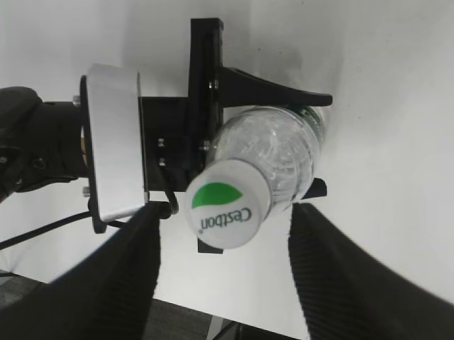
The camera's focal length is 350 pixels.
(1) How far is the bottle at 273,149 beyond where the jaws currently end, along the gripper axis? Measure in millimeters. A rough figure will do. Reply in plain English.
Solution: 48mm in the pointing direction.
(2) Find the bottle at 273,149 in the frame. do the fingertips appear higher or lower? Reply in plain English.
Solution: The fingertips are lower in the frame.
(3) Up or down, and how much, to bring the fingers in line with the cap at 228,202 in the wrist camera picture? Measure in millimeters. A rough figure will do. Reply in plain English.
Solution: Moving 8mm up aligns it.
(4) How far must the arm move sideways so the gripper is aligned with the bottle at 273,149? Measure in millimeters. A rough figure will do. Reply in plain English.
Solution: Estimate: 23mm right.
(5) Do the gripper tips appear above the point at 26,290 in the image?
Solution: Yes.
